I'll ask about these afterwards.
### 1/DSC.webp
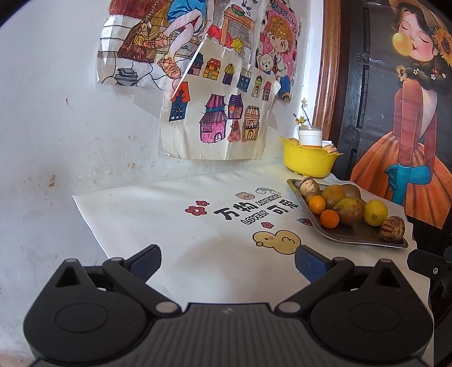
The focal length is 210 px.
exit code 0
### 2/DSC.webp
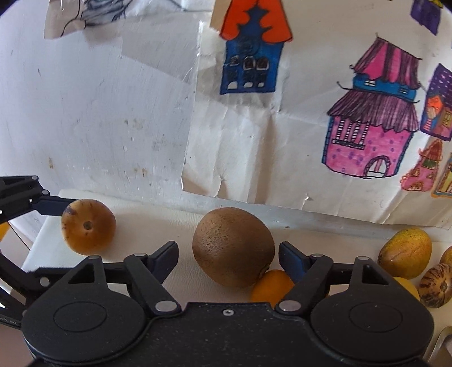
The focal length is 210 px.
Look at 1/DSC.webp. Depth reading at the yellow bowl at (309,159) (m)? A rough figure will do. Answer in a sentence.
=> Its depth is about 0.60 m.
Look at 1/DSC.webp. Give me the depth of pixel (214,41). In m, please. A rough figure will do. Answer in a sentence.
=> It's 0.36 m away.
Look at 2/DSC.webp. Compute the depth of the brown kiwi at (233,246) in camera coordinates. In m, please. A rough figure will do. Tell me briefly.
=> Somewhere near 0.12 m.
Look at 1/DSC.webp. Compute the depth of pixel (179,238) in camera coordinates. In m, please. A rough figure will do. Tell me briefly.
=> About 0.24 m.
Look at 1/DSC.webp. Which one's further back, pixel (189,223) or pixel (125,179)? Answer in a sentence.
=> I think pixel (125,179).
